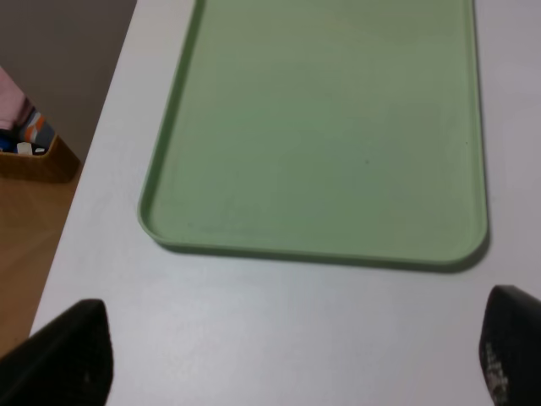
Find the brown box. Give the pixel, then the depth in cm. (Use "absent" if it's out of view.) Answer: [33, 160], 143.0 centimetres
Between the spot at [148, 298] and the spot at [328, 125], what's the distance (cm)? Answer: 20.5
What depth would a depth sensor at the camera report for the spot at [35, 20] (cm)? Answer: 88.3
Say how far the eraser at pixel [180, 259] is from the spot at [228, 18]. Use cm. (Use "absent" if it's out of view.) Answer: absent
